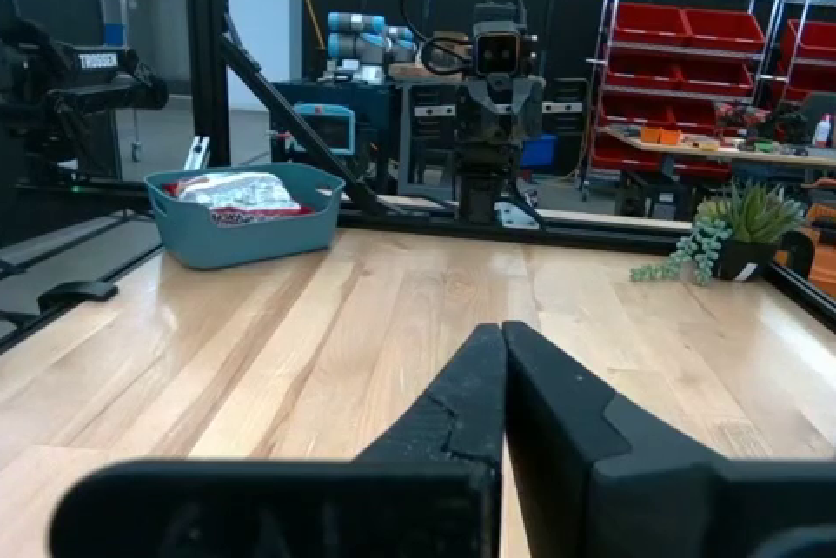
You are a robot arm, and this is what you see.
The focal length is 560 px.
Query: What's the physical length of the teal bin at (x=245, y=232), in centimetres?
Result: Maybe 19.2 centimetres.
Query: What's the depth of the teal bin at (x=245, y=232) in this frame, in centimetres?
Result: 59.2 centimetres from the camera.
